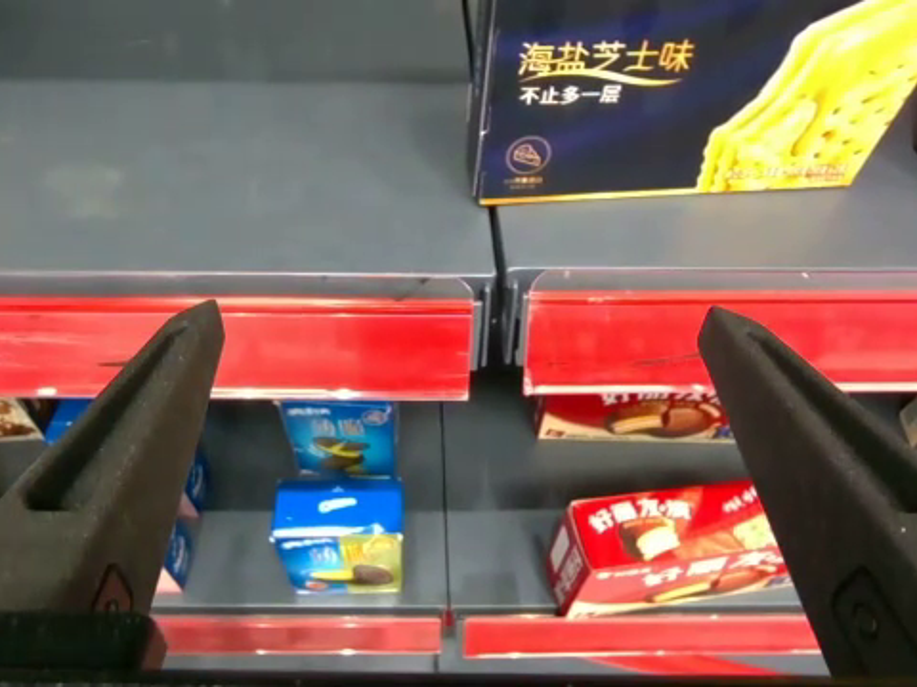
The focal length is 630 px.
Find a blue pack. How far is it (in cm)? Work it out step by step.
Pixel: (337, 523)
Endpoints: (272, 536), (402, 536)
Size in pixels = 402 - 272 = 130 px
True size ≈ 9.5 cm
Distance = focal length × true size / size in pixels = 630 × 9.5 / 130 = 46.0 cm
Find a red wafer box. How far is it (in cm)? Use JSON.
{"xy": [663, 546], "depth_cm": 46.3}
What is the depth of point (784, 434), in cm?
9.7
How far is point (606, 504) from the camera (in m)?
0.48
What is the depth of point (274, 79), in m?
0.32
